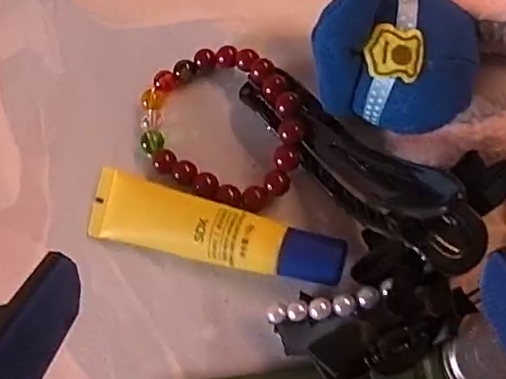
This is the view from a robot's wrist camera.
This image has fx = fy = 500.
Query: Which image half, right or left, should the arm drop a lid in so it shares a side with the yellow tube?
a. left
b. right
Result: a
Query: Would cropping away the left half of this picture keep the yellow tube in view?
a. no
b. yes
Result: a
